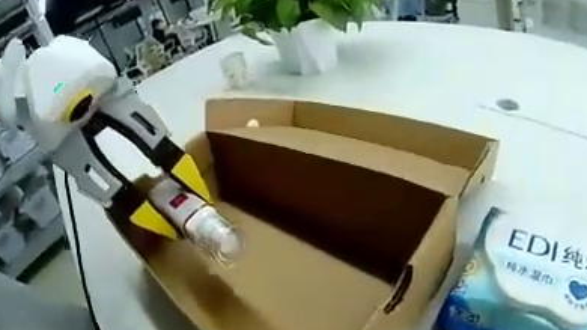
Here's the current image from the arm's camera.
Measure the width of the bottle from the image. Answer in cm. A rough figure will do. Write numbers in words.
Three centimetres.
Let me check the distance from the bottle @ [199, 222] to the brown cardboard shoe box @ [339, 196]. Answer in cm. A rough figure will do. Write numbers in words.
Eleven centimetres.
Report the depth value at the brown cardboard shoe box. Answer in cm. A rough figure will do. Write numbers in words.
Twenty-six centimetres.
